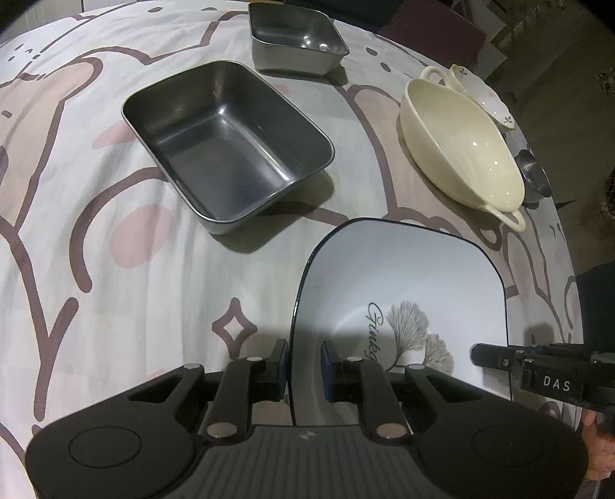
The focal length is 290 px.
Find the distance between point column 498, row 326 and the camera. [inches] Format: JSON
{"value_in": 7.8}
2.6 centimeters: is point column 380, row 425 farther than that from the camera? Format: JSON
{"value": true}
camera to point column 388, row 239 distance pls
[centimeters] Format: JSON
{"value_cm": 18.4}
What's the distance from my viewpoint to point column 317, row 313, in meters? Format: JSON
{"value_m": 0.167}
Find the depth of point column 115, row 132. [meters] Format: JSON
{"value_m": 0.174}
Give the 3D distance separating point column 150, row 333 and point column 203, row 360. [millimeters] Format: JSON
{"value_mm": 37}
